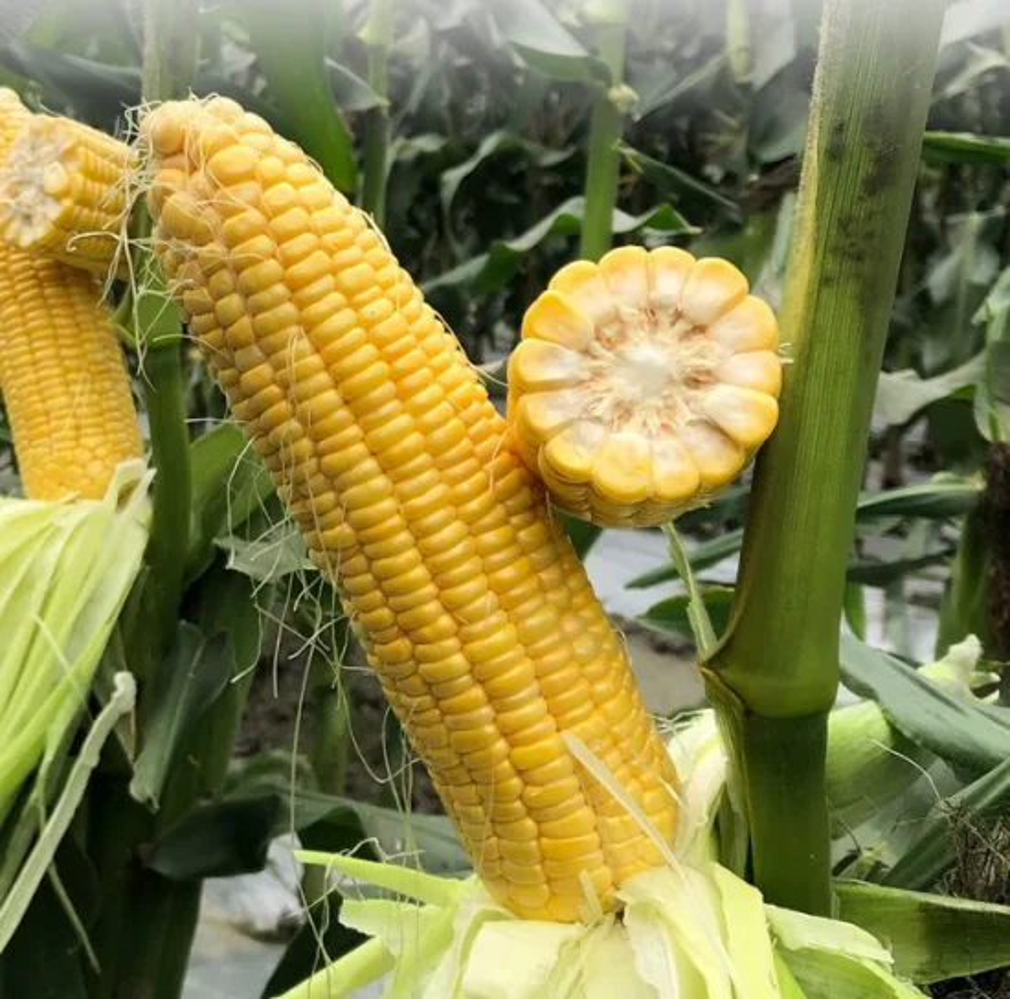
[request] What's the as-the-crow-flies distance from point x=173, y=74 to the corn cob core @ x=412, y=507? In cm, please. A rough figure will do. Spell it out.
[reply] eighteen centimetres
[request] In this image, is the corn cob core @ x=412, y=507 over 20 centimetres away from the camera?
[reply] yes
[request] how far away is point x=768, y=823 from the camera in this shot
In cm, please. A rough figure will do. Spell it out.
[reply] thirty-five centimetres
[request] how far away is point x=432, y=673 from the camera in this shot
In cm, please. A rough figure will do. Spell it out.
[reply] thirty-four centimetres
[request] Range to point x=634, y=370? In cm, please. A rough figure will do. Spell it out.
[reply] thirty-three centimetres
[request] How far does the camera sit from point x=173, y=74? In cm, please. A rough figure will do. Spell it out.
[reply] forty-six centimetres
